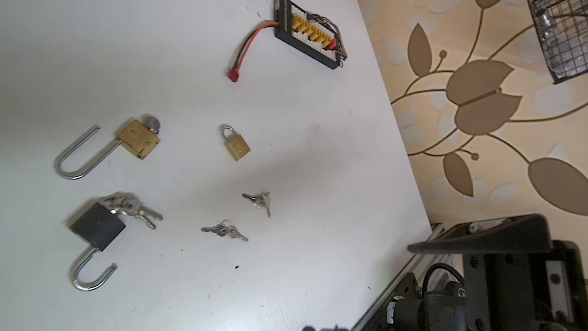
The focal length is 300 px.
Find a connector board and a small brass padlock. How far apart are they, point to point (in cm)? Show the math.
Connector board: at (309, 36), depth ≈ 52.3 cm
Small brass padlock: at (235, 145), depth ≈ 38.2 cm
Gap across the image ≈ 21.2 cm
Depth gap = 52.3 - 38.2 = 14.1 cm
Distance = sqrt(gap across the image^2 + depth gap^2) = sqrt(21.2^2 + 14.1^2) = 25.5 cm
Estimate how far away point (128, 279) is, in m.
0.280
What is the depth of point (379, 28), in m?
0.757
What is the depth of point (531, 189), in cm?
63.9
